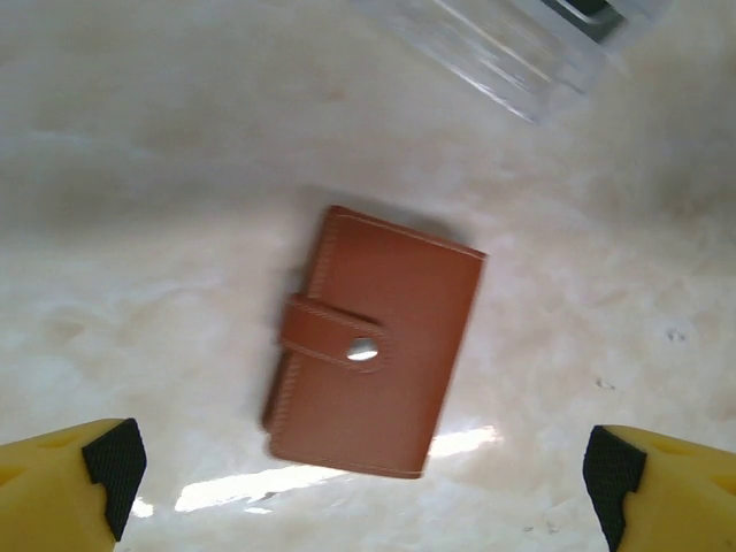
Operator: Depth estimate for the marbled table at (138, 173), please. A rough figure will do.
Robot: Approximately 0.18 m
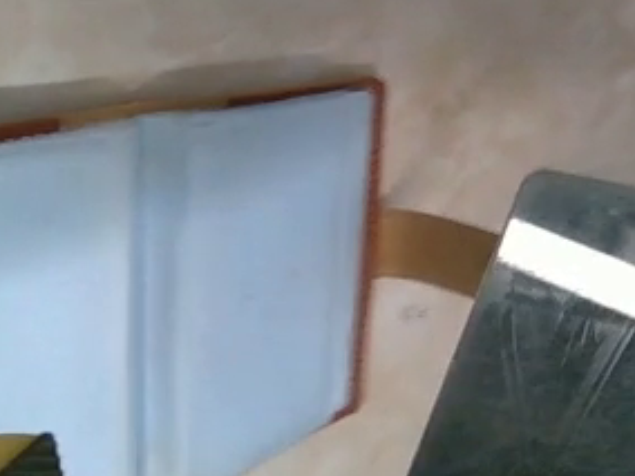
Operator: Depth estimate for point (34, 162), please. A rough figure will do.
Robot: Approximately 0.16 m
